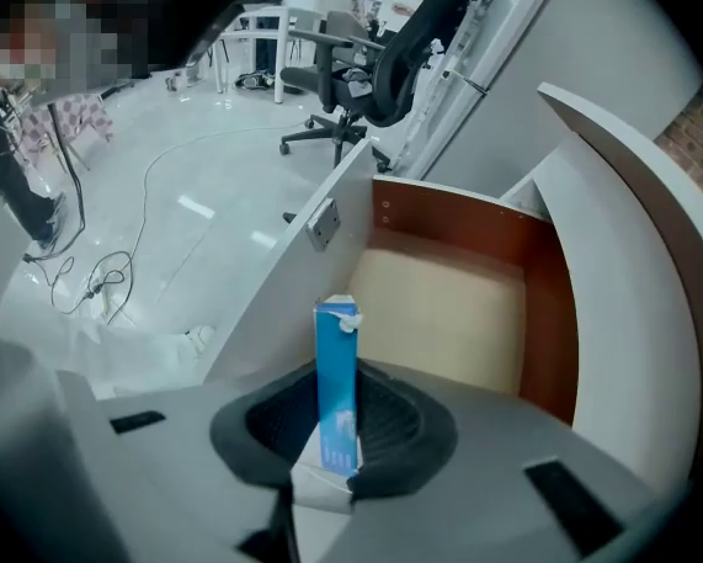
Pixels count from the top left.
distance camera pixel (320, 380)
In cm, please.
Approx. 9.4 cm.
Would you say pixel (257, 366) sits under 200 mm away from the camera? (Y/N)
Y.
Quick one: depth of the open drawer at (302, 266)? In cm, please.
Approx. 15.4 cm.
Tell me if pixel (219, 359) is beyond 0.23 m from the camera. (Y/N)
N.
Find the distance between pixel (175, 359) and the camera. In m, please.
Approx. 0.377 m.
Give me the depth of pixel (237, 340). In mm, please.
Approx. 107 mm.
